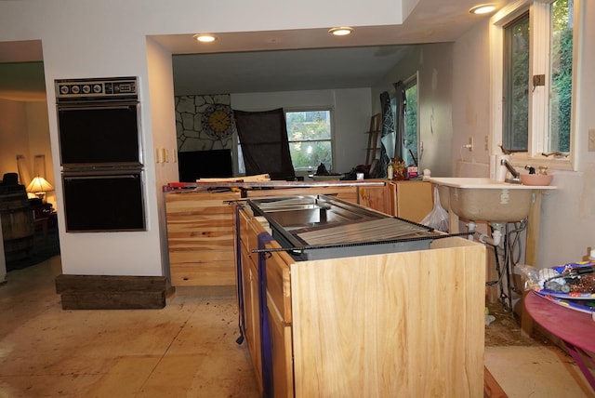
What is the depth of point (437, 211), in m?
3.385
